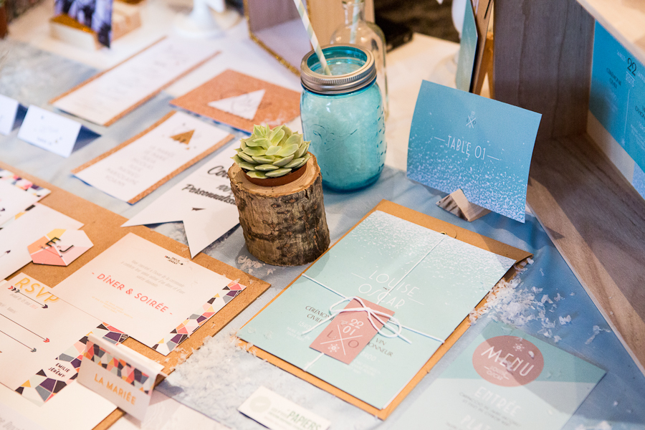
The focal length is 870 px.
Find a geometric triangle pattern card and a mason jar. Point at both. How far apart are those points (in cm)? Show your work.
Geometric triangle pattern card: pixel (242, 102), depth ~ 97.8 cm
Mason jar: pixel (343, 117), depth ~ 78.0 cm
Offset across the image ~ 11.6 cm
Depth offset = 97.8 - 78.0 = 19.8 cm
Straight-line distance = sqrt(offset across the image**2 + depth offset**2) = sqrt(11.6**2 + 19.8**2) = 22.9 cm
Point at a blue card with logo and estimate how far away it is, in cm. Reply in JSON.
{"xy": [473, 147], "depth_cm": 78.3}
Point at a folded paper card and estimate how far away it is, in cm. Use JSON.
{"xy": [388, 283], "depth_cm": 74.1}
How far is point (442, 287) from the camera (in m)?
0.735
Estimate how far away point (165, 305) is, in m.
0.743
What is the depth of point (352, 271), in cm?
75.4
